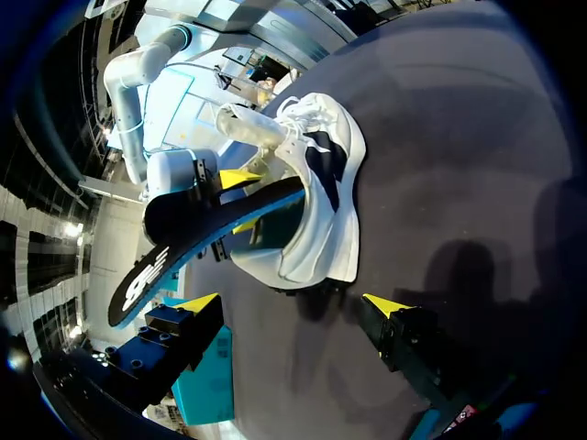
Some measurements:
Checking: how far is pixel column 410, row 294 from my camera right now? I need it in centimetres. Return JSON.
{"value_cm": 14.7}

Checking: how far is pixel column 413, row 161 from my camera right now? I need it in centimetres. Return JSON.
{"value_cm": 17.0}

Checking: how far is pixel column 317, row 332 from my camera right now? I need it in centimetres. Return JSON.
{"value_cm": 21.5}

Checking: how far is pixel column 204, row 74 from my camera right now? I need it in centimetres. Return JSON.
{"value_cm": 217.4}

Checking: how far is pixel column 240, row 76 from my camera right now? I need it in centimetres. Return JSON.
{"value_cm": 217.3}

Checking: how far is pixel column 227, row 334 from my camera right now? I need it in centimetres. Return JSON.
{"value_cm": 36.9}

